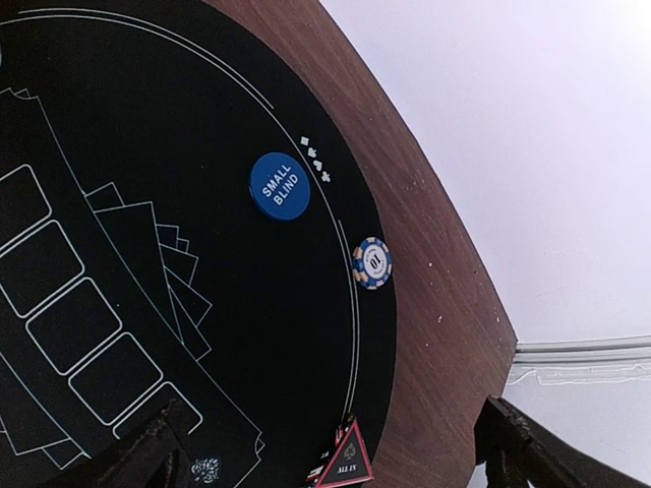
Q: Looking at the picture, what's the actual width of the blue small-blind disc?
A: 48 millimetres
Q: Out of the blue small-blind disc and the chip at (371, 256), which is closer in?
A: the blue small-blind disc
